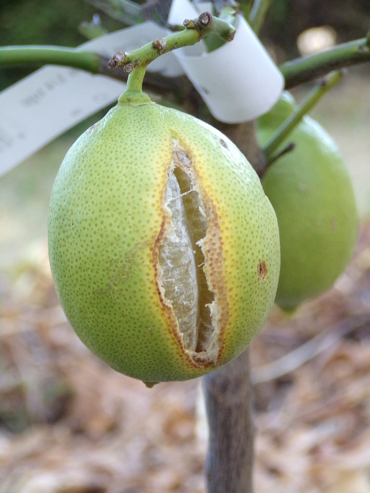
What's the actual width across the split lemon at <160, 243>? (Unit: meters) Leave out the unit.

0.055

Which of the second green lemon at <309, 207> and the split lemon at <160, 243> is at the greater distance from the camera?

second green lemon

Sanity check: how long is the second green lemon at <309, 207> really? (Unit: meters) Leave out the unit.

0.068

